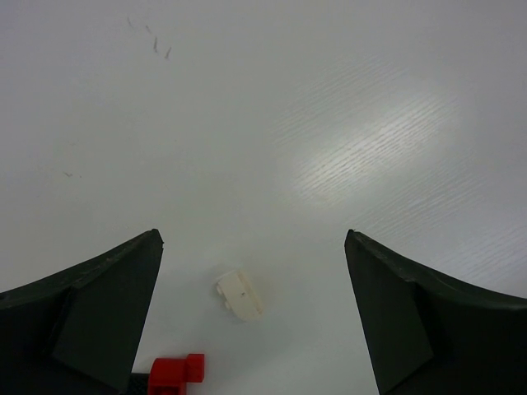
measured fingertip distance to the small red plastic brick at [170, 374] ... 22.9 cm
